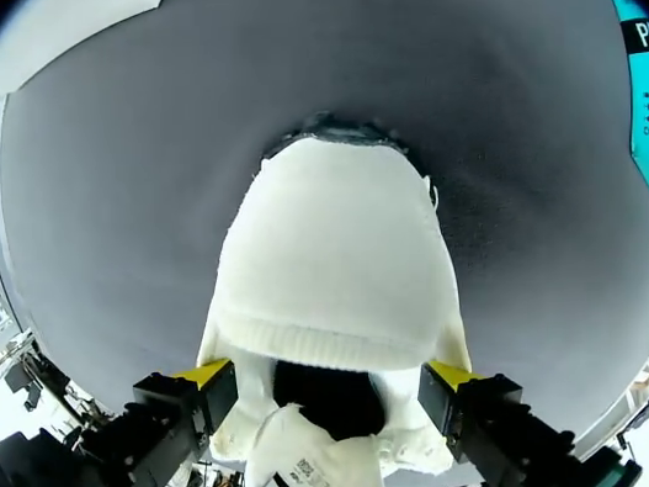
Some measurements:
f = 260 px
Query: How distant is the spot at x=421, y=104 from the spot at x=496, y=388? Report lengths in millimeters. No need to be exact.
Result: 137
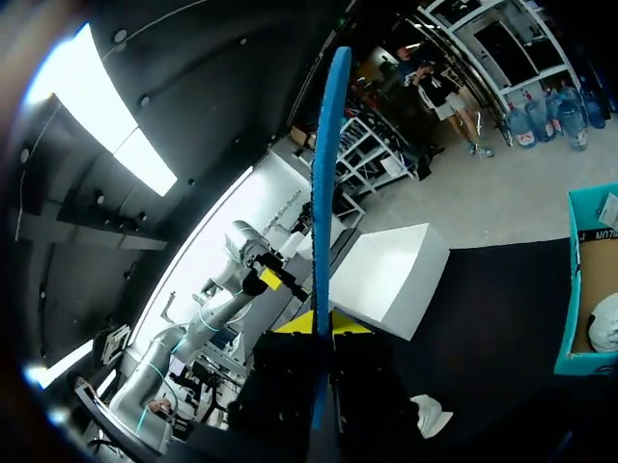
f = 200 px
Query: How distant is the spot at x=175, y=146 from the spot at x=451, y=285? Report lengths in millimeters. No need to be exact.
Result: 3815
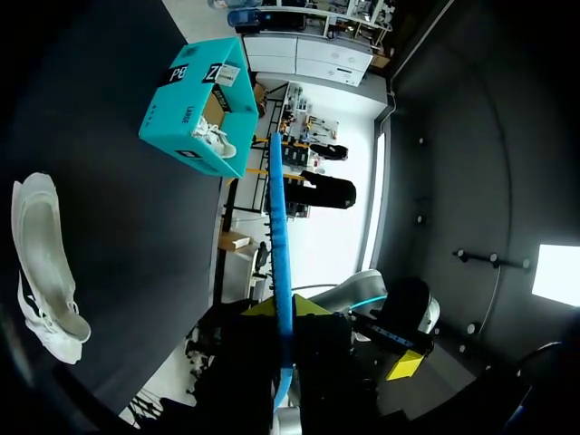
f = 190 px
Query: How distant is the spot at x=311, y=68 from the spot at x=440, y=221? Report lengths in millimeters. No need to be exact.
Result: 3075
